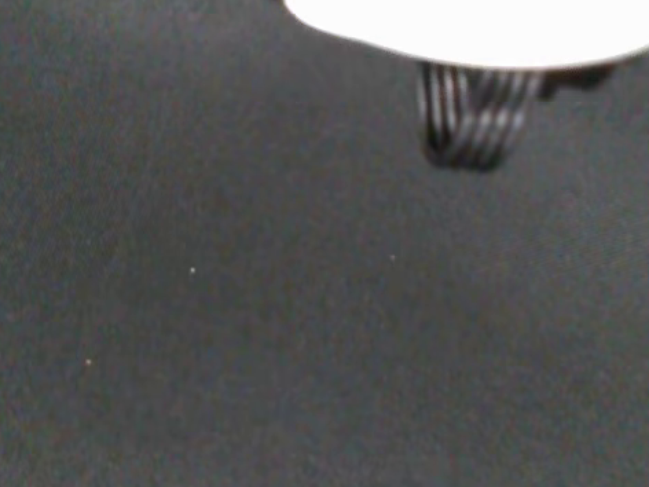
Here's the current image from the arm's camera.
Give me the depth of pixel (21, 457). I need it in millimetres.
162 millimetres.
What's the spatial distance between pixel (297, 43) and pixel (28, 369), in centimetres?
8.8 centimetres.
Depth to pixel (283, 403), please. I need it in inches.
6.6 inches.
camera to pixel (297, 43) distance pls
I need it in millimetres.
184 millimetres.
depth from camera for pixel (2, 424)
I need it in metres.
0.163 metres.
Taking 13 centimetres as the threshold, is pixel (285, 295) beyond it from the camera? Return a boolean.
True
